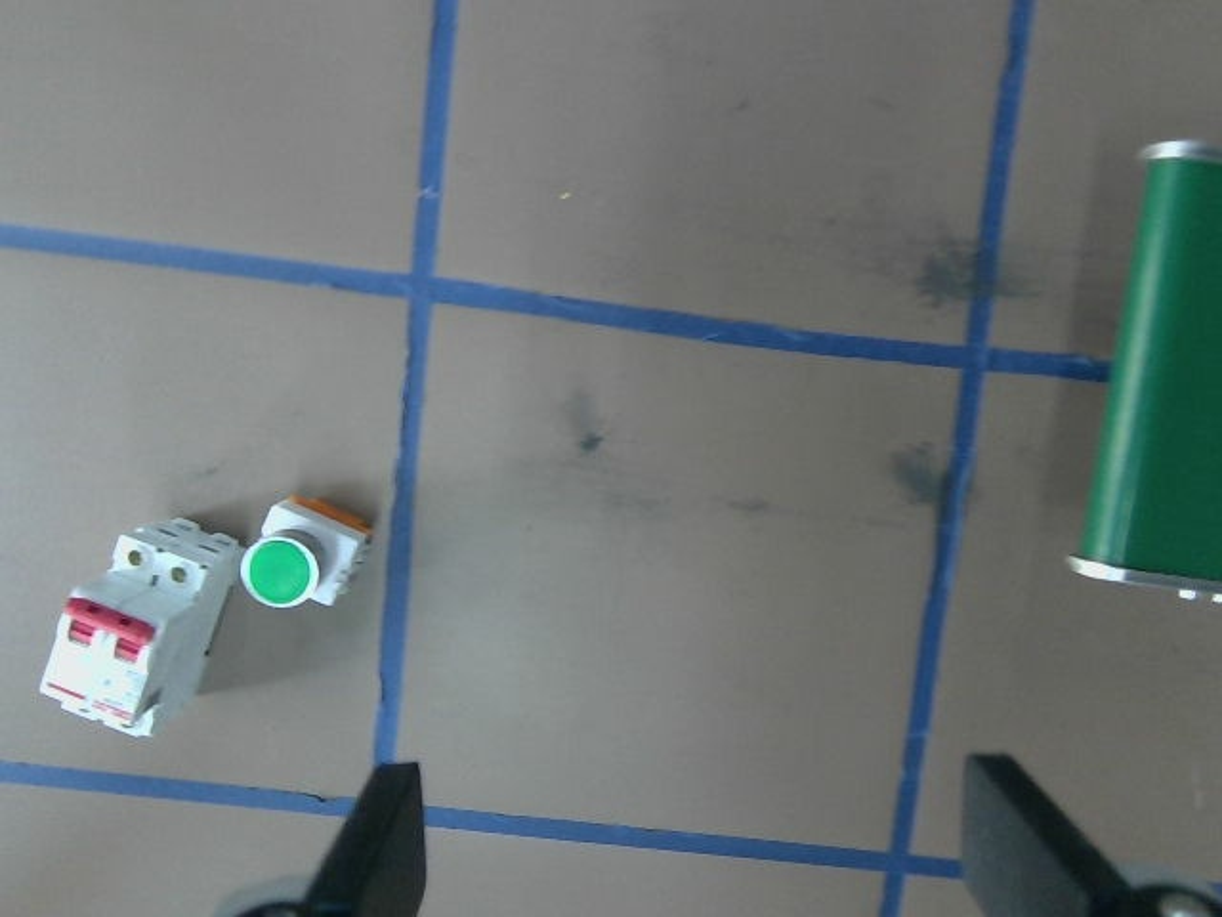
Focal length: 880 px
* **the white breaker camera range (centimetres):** 34.4
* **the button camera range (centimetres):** 36.5
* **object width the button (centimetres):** 3.0
